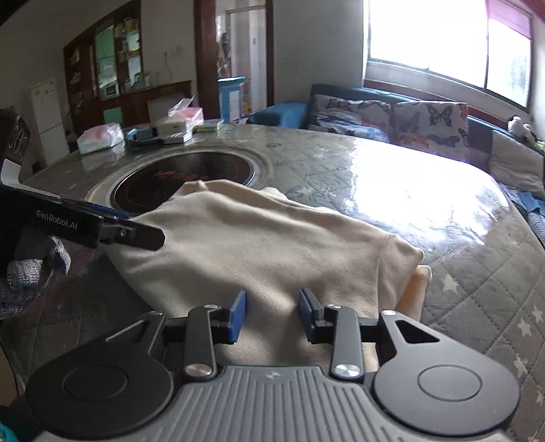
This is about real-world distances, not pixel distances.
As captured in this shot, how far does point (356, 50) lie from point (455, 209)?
6.331 ft

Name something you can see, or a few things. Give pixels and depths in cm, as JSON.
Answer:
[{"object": "table", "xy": [477, 289], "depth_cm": 17.7}, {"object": "garment", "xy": [255, 238], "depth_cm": 18.8}]

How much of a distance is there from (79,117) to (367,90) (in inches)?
167.31

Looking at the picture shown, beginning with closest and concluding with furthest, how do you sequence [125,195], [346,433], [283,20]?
1. [346,433]
2. [125,195]
3. [283,20]

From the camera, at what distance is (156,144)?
51.5cm

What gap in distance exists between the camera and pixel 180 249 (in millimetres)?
179

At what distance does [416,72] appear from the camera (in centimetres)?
181.7

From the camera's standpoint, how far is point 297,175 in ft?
1.179

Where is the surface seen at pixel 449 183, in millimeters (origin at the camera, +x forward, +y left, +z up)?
(359, -309, 91)

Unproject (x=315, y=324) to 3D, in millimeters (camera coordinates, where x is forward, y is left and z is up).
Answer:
(96, -17, -36)

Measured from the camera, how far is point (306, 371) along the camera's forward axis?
0.178 ft

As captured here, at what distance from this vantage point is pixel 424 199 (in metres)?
0.308

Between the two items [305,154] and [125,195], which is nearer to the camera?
[125,195]

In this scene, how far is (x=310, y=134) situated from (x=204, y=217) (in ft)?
1.370

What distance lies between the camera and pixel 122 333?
68mm

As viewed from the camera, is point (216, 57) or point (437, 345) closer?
point (437, 345)

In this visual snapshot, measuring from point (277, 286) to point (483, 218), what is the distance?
0.332m

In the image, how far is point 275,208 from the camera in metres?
0.217
